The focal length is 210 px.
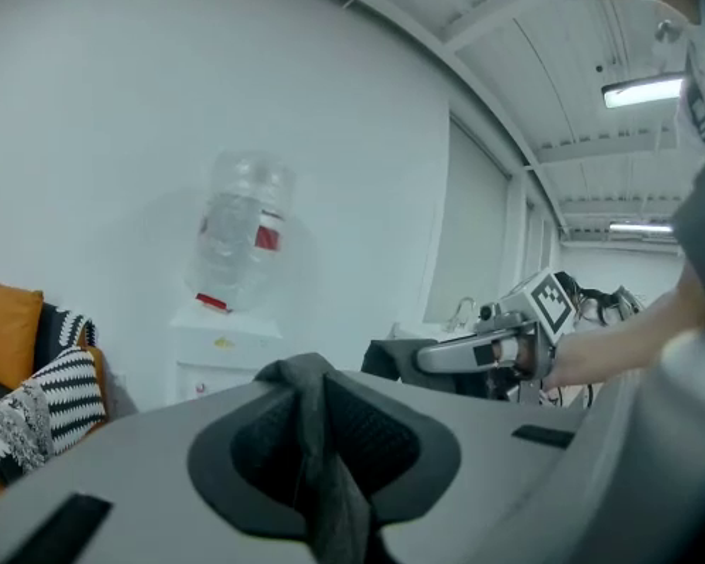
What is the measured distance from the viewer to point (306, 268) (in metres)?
0.888

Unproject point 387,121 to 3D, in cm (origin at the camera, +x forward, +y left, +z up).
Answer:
(101.3, -22.3, 88.4)

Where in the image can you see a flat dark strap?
[322, 468]

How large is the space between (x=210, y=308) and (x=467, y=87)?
2.491 m

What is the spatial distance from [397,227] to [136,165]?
4.012 feet

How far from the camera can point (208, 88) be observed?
1.776 ft

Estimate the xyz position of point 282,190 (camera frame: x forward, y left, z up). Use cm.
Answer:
(56.3, 19.9, 26.6)

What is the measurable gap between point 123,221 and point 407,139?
1.452 m

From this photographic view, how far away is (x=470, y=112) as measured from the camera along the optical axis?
4.996ft

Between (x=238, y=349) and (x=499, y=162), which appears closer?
(x=238, y=349)

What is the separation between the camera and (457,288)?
1.790m

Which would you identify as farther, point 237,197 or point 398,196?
point 398,196

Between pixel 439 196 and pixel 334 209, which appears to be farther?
pixel 439 196

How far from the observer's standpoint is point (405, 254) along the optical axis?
119.1 centimetres

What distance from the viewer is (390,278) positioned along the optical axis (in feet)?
3.777

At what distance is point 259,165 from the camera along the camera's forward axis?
0.482 metres

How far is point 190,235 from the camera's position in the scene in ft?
2.071

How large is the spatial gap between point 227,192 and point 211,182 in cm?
7.3
